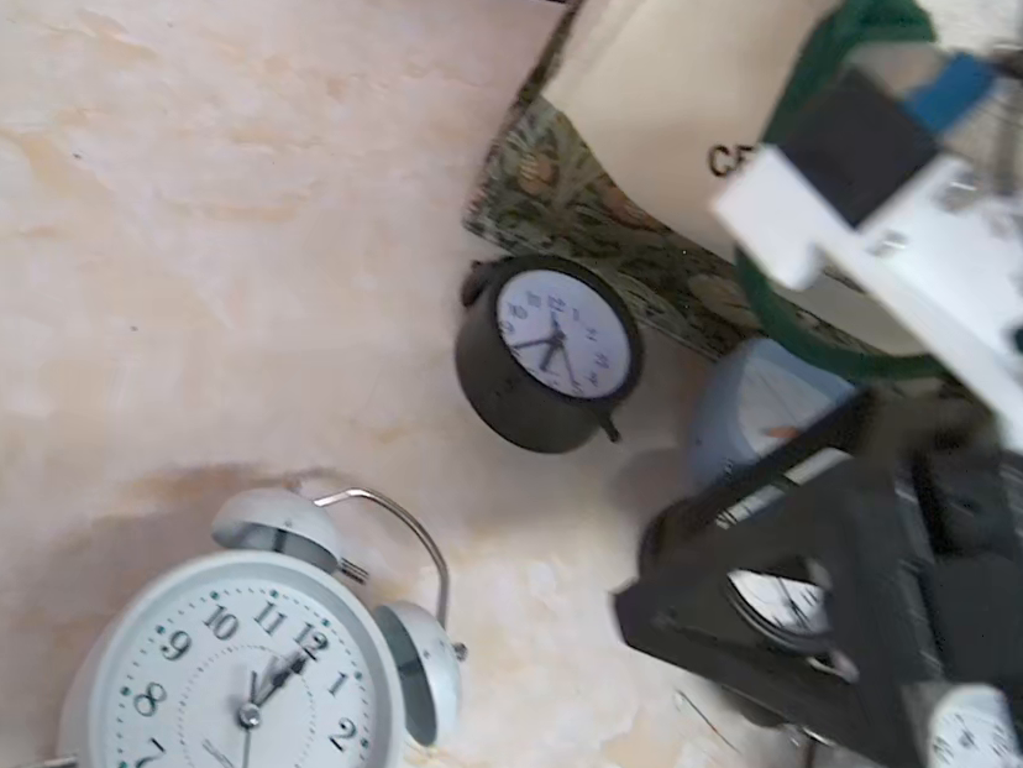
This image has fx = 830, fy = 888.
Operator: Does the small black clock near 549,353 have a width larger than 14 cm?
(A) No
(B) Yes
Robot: A
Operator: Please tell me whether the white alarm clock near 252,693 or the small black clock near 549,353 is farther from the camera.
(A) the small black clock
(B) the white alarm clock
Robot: A
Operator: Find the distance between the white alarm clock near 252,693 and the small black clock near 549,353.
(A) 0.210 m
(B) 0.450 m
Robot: A
